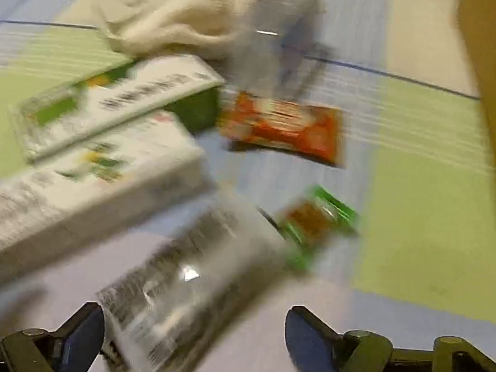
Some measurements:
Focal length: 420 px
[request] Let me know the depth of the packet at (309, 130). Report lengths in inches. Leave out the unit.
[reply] 8.6
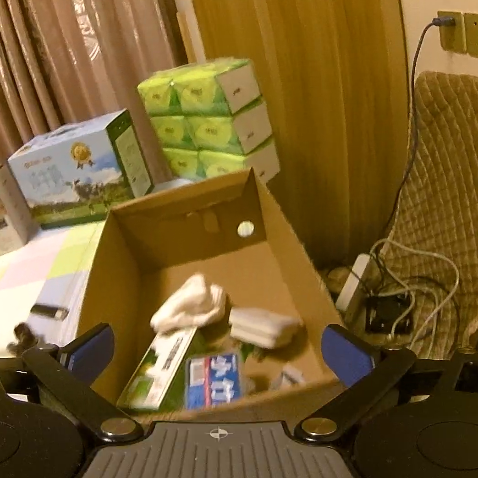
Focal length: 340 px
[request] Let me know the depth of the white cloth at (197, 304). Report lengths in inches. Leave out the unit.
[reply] 15.0
